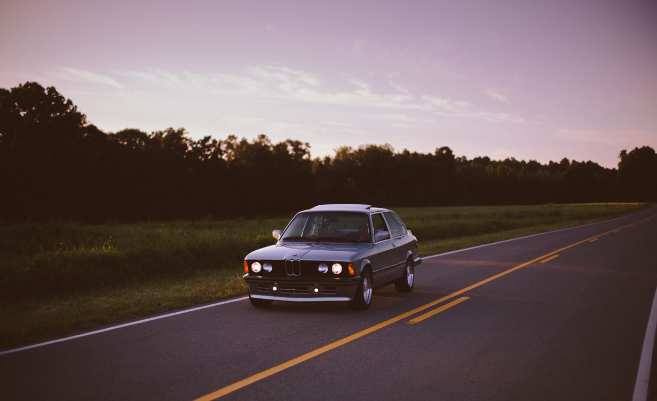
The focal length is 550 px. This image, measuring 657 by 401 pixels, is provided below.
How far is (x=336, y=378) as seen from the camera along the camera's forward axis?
17.6 ft

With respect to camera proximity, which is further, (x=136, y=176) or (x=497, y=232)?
(x=136, y=176)

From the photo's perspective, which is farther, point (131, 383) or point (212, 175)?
point (212, 175)

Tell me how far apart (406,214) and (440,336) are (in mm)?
56411

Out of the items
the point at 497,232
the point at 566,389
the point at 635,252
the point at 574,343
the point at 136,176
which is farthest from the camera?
the point at 136,176

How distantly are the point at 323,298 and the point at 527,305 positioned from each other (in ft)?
12.1

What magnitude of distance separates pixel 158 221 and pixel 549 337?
43.0m

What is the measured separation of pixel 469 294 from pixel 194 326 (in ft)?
17.8

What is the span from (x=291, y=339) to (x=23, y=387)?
299 centimetres

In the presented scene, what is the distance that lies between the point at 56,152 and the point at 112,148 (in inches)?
427

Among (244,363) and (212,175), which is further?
(212,175)

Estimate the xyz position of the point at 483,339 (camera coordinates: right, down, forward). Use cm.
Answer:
(197, 177, 705)

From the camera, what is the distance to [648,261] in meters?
16.8

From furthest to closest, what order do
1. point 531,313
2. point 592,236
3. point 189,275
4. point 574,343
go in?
point 592,236
point 189,275
point 531,313
point 574,343

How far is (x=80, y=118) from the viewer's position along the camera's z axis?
5241 cm

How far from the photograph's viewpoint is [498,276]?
13141 millimetres

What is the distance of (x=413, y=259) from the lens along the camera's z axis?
36.9 feet

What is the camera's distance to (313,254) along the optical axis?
28.3 feet

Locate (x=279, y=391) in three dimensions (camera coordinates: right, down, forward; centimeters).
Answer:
(-43, 170, 493)

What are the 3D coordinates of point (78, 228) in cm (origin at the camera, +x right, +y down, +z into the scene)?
(-835, 94, 1845)

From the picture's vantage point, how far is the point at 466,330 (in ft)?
24.9

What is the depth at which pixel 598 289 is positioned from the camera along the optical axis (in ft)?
37.1

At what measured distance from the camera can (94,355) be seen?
6.21 m
